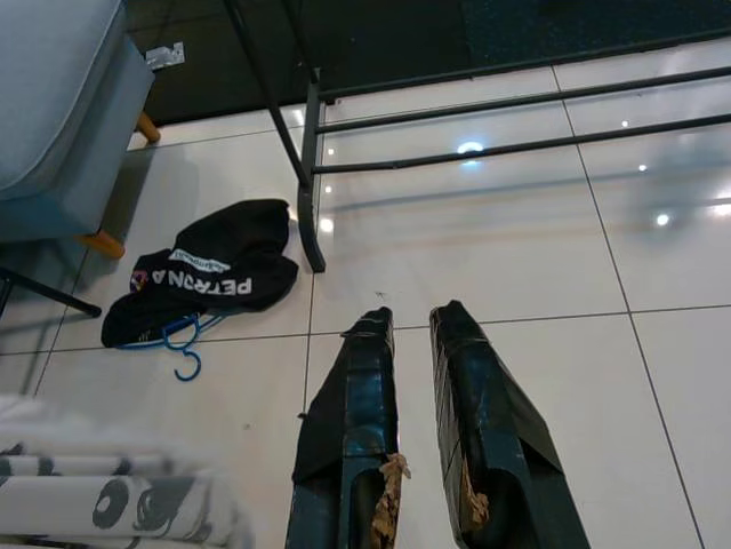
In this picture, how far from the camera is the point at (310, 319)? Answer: 84.6 centimetres
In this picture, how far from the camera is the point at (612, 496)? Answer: 63.9 centimetres
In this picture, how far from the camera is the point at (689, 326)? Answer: 72.7 centimetres
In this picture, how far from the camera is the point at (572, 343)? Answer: 74.4 centimetres
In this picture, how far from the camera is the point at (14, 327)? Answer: 96.1 centimetres
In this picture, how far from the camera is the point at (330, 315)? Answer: 84.3 centimetres
